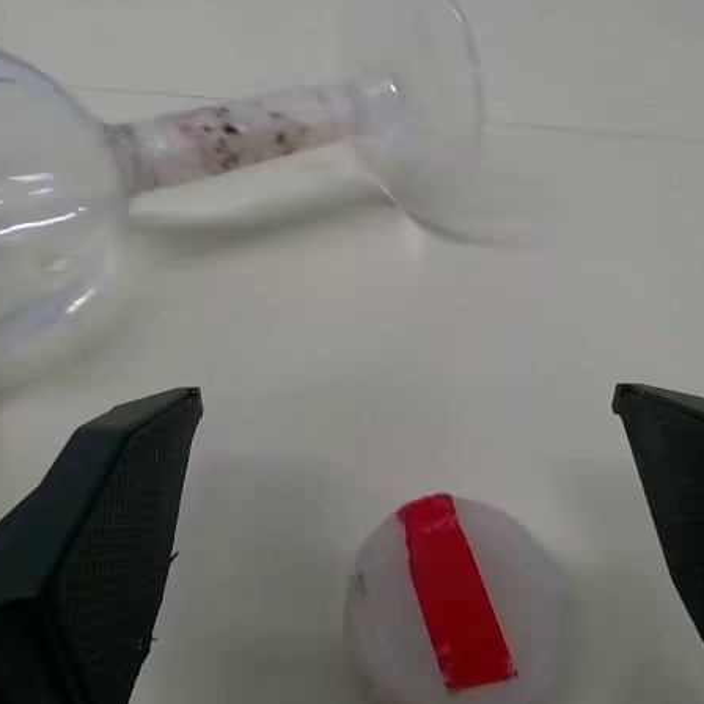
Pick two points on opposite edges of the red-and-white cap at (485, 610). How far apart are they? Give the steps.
Real span ≈ 3.5 cm
Edges: (346, 610), (564, 610)
Span in the image = 564 − 346 = 218 px
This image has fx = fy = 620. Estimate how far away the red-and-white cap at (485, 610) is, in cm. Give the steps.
Depth = focal length × real span ÷ span in the image = 620 × 3.5 ÷ 218 = 10.0 cm
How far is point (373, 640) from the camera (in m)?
0.09
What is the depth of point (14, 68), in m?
0.13
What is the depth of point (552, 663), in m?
0.10
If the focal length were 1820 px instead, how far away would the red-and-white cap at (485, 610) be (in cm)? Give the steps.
Depth = focal length × real span ÷ span in the image = 1820 × 3.5 ÷ 218 = 29.2 cm
